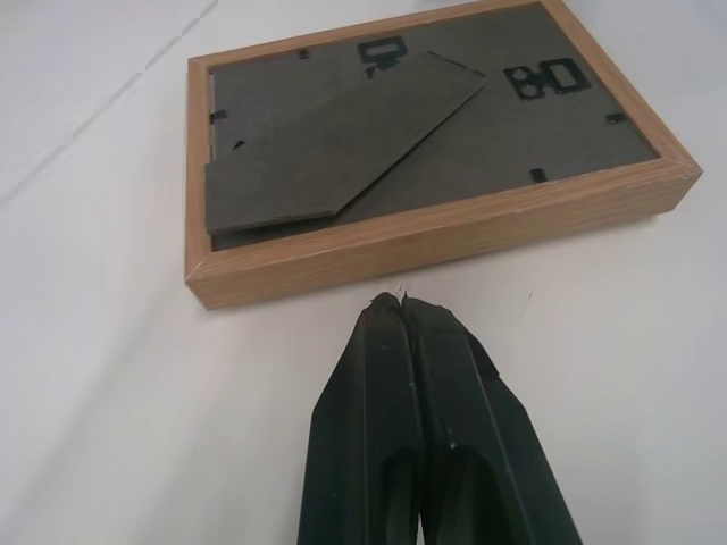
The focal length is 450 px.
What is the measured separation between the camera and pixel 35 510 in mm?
120

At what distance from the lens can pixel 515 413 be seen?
0.218 ft

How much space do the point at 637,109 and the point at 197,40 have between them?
212 millimetres

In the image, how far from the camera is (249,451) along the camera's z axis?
0.124m

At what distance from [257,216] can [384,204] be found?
3.8 centimetres

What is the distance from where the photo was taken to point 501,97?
0.158 m

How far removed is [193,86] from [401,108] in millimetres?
89

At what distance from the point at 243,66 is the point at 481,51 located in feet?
0.317

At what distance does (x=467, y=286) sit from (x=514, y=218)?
26 millimetres

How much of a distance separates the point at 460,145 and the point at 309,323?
0.248ft

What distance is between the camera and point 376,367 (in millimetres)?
68

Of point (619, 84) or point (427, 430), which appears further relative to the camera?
point (619, 84)

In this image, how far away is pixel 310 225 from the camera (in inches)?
5.28

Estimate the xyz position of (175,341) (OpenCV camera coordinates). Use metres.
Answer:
(-0.060, 0.021, 0.143)

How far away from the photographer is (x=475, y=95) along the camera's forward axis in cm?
15.9

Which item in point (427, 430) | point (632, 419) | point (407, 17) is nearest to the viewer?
point (427, 430)

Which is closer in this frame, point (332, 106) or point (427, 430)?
point (427, 430)

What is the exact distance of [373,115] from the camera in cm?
15.3

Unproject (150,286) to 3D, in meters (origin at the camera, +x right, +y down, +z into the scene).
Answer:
(-0.074, 0.004, 0.155)

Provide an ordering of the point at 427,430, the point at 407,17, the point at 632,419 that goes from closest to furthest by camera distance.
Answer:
the point at 427,430
the point at 632,419
the point at 407,17

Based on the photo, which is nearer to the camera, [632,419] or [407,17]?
[632,419]

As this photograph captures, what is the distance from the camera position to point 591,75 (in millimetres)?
160

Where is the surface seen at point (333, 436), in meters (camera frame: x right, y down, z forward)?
(-0.004, 0.022, 0.062)
